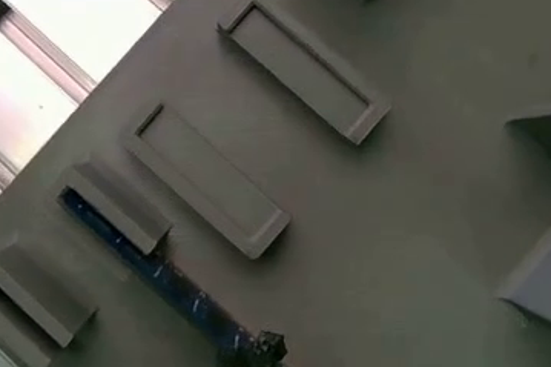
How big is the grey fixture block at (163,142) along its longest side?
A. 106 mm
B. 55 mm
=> B. 55 mm
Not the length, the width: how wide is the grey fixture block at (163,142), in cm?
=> 1.8 cm.
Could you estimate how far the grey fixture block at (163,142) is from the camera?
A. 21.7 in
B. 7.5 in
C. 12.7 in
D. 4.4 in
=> B. 7.5 in
